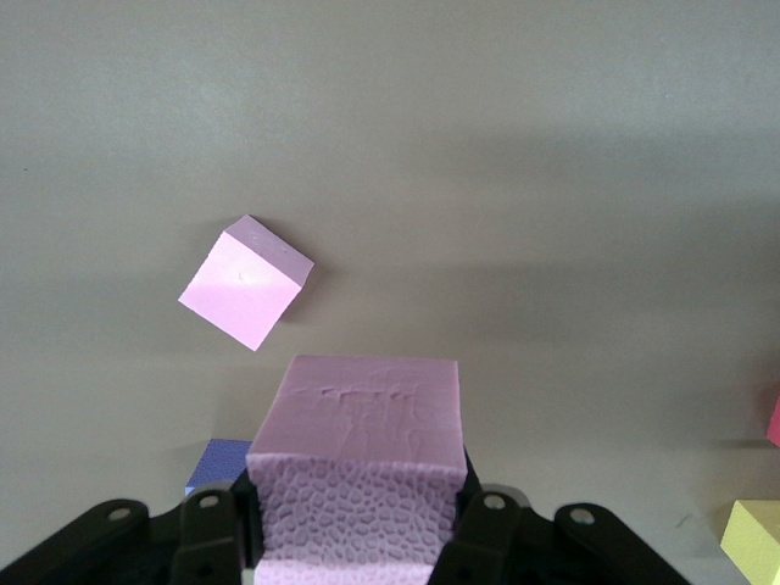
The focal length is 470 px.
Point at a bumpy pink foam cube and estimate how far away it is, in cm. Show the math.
Pixel: (250, 277)
Endpoints: (217, 325), (277, 238)
Span in pixels = √((277 - 217)² + (325 - 238)²) = 106 px
Real span ≈ 7.6 cm
Distance = focal length × real span / span in pixels = 470 × 7.6 / 106 = 33.7 cm
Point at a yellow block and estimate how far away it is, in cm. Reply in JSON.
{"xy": [751, 536], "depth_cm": 44.0}
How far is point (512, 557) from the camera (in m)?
0.093
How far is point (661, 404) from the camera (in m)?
0.419
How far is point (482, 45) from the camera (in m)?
0.319
